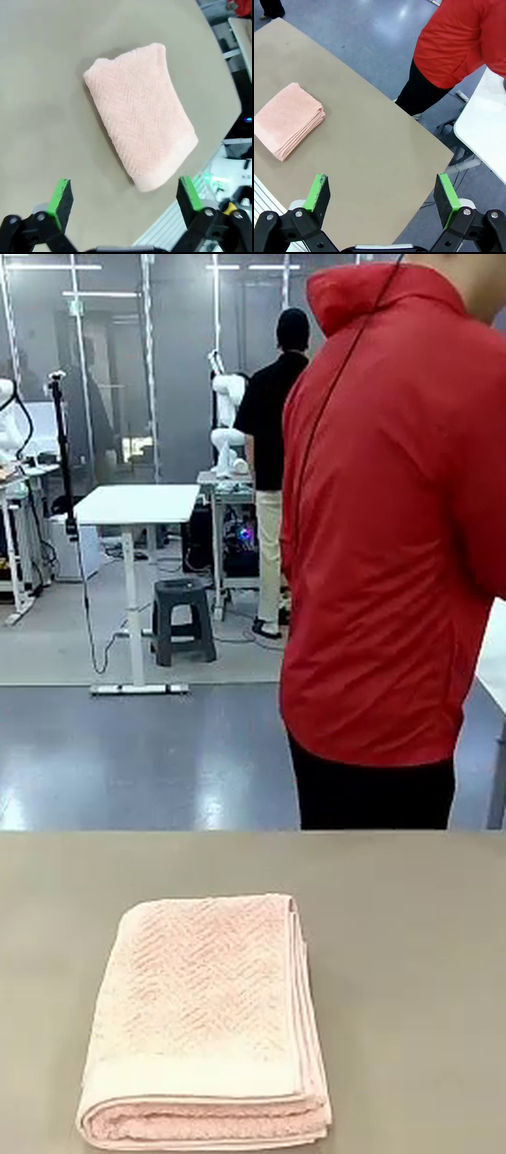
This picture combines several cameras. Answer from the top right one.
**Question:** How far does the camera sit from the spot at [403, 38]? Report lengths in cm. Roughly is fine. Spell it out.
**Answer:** Two hundred seventeen centimetres.

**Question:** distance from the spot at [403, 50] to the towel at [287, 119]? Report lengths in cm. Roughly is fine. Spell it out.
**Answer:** One hundred seventy-nine centimetres.

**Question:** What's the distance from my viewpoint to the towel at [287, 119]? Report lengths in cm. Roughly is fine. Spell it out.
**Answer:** Sixty-three centimetres.

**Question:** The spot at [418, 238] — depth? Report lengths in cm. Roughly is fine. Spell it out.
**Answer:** One hundred forty-eight centimetres.

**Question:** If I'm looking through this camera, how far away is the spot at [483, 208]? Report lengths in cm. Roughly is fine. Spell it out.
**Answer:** One hundred sixty-one centimetres.

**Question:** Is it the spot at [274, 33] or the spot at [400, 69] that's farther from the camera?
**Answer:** The spot at [400, 69].

